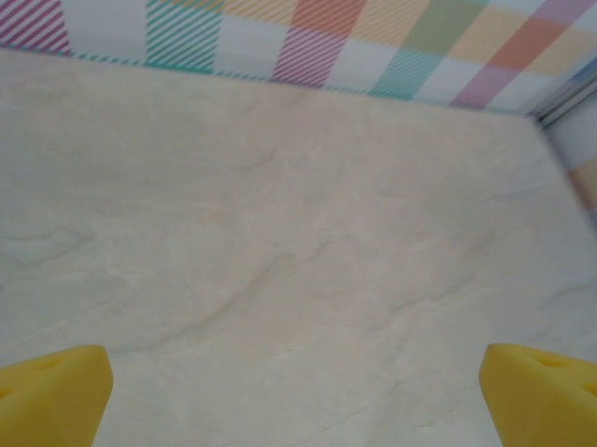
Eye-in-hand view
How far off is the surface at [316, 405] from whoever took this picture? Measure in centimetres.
35.9 cm.
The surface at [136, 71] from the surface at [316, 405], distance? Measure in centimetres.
44.4 cm.
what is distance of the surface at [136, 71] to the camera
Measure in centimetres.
46.1 cm.
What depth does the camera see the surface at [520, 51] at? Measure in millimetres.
604 mm.
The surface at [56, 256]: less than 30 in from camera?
Yes.
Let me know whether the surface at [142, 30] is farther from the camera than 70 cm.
No.
